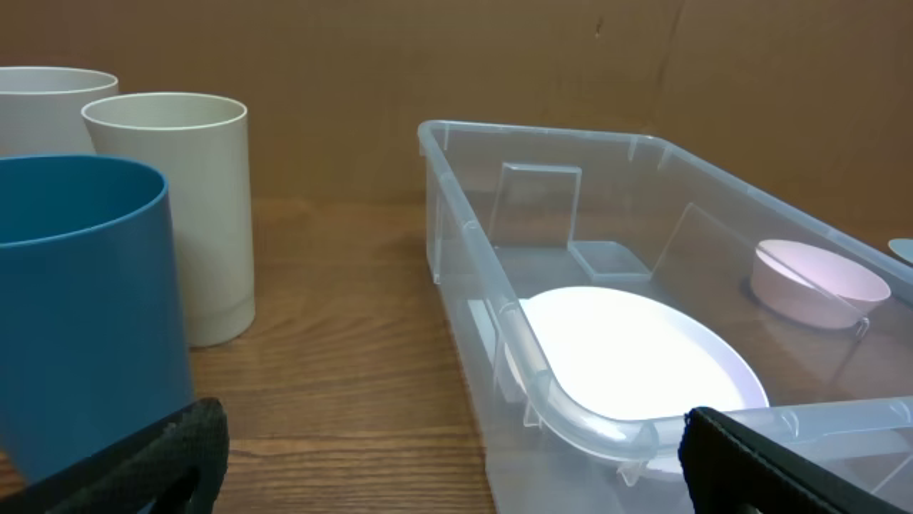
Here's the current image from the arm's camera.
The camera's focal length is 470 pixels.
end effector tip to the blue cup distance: 17.7 centimetres
